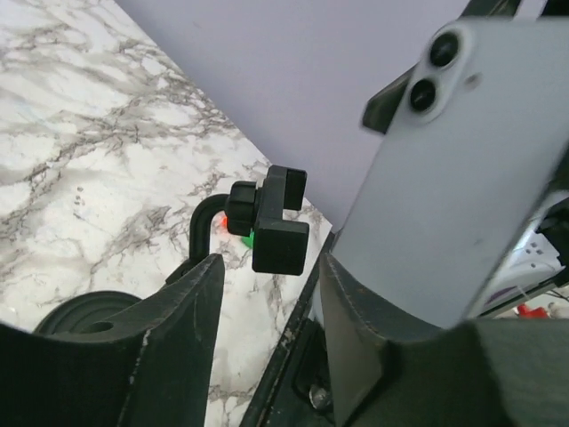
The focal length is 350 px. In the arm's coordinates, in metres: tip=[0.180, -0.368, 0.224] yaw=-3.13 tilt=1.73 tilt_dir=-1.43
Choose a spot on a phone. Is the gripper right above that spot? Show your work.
Phone: at (471, 153)
Where the gripper would land: (271, 262)
Error right in the picture ≈ 0.022 m
Error up in the picture ≈ 0.002 m
Picture right, in the arm's axes = (cos(yaw), sin(yaw)) = (cos(-3.13), sin(-3.13)) = (-1.000, -0.012)
Picture up, in the arm's axes = (-sin(yaw), cos(yaw)) = (0.012, -1.000)
Move = error right × picture right + error up × picture up = 0.022 × (-1.000, -0.012) + 0.002 × (0.012, -1.000) = (-0.022, -0.002) m
New position = tip + move = (0.180, -0.368) + (-0.022, -0.002) = (0.158, -0.370) m
Distance to move = √((-0.022)² + (-0.002)²) = 0.022 m
Lined up (within 0.02 m)? 0.022 ≥ 0.02, so no
